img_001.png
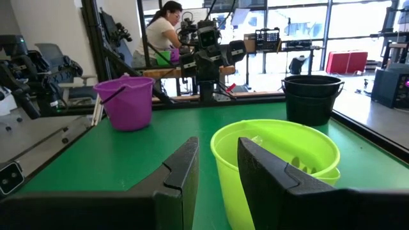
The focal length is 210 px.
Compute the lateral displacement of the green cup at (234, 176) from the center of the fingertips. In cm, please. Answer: 2.1 centimetres right, approximately.
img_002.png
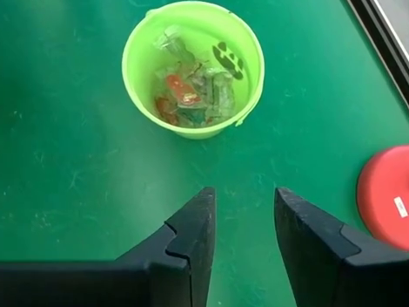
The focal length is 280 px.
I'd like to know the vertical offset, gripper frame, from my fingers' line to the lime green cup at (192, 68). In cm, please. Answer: 3.1 centimetres up.
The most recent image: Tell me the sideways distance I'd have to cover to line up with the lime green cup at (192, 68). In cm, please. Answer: That's 5.3 centimetres left.
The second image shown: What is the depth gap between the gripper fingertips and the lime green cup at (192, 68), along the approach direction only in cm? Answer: 29.6 centimetres along the approach axis.
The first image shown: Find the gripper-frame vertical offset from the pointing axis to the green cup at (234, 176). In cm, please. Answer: Jog 7.9 centimetres down.
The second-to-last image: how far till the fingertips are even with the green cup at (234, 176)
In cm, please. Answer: About 8.2 centimetres along the axis.
